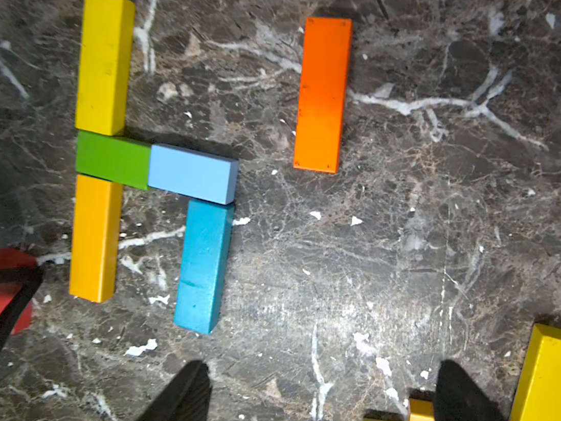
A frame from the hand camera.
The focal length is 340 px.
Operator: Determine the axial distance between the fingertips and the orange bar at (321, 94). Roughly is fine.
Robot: 0.16m.
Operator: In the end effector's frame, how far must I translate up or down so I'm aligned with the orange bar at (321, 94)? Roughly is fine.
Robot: Up 0.03m.
